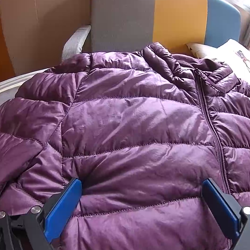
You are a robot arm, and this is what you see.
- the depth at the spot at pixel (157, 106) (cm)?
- 16 cm
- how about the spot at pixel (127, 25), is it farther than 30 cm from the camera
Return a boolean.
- true
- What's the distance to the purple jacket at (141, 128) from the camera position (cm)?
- 14 cm
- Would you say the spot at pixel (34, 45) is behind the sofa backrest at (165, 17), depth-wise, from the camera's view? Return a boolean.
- true
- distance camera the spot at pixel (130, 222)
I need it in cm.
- 8 cm
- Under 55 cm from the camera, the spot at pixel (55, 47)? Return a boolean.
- false
